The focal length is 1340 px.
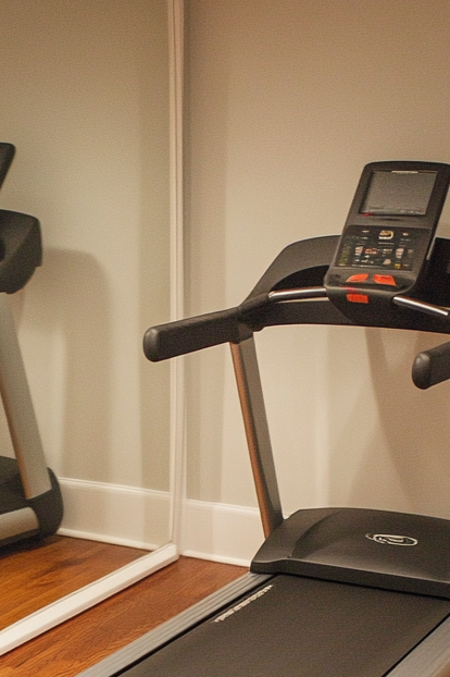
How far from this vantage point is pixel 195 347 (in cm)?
379

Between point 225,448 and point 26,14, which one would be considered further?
point 225,448

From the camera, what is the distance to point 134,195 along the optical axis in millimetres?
4314

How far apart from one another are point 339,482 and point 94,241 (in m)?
1.15

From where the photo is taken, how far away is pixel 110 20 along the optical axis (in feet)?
13.7

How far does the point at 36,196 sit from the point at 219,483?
52.7 inches

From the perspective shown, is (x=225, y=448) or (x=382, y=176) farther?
(x=225, y=448)

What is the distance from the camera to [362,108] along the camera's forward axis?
4.32 m

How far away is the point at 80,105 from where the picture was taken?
158 inches

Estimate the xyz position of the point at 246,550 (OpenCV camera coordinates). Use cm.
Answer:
(8, 73, 462)

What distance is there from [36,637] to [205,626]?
1.98ft

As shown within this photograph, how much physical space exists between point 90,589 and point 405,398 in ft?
3.82

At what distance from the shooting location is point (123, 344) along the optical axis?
4.32m

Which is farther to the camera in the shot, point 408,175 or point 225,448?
point 225,448

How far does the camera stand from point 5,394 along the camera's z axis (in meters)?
3.76

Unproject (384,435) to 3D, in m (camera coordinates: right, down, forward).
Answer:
(0.51, 0.31, 4.36)

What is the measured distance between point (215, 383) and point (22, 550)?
39.7 inches

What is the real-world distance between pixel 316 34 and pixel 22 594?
1.97 metres

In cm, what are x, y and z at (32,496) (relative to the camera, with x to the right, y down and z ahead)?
(-57, 47, 396)

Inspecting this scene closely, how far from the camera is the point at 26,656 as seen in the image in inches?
147

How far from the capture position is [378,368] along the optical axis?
4.34 meters
